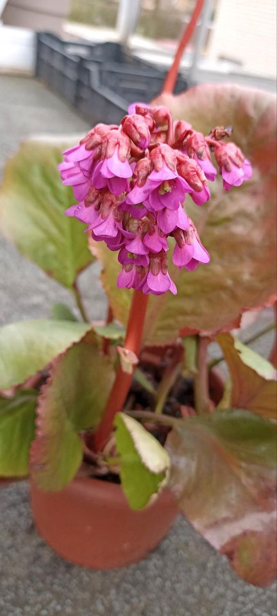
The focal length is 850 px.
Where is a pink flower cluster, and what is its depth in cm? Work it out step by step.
Position in the image: (149, 190)
Edges: (127, 288), (164, 107)
Span in the image = √((164 − 127)² + (288 − 107)²) = 185 px
Real span ≈ 11.3 cm
Distance = focal length × real span / span in the image = 850 × 11.3 / 185 = 51.9 cm
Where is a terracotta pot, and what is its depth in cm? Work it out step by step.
Position in the image: (100, 523)
Edges: (33, 513), (167, 531)
Span in the image = √((167 − 33)² + (531 − 513)²) = 135 px
Real span ≈ 12.3 cm
Distance = focal length × real span / span in the image = 850 × 12.3 / 135 = 77.4 cm
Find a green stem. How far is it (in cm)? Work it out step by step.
Position in the image: (201, 378)
Edges: (201, 414), (202, 335)
Span in the image = √((202 − 201)² + (414 − 335)²) = 79 px
Real span ≈ 7.3 cm
Distance = focal length × real span / span in the image = 850 × 7.3 / 79 = 78.5 cm
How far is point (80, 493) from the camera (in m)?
0.730
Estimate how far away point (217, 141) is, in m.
0.561
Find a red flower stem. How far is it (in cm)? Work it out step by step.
Position in the image: (122, 375)
Edges: (100, 450), (143, 294)
Span in the image = √((143 − 100)² + (450 − 294)²) = 162 px
Real span ≈ 12.8 cm
Distance = focal length × real span / span in the image = 850 × 12.8 / 162 = 67.2 cm
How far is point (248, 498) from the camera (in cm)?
66.7
